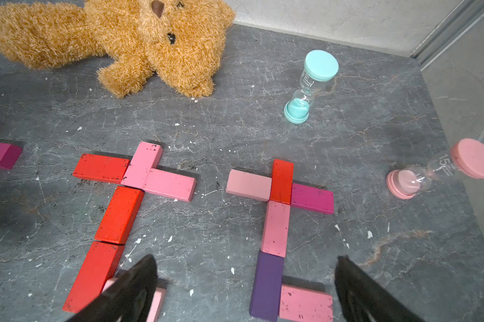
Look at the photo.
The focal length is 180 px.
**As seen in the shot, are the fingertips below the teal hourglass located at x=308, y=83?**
Yes

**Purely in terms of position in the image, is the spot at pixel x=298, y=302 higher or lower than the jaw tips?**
Lower

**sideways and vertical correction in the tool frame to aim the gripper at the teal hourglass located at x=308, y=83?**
Right: 7.8 cm, up: 6.7 cm

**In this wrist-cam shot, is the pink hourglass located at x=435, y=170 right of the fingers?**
Yes

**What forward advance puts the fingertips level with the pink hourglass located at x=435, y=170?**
13.6 cm

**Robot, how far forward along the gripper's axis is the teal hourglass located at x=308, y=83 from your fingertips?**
20.1 cm

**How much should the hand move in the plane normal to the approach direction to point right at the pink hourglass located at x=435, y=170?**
Right: 23.1 cm, down: 2.2 cm

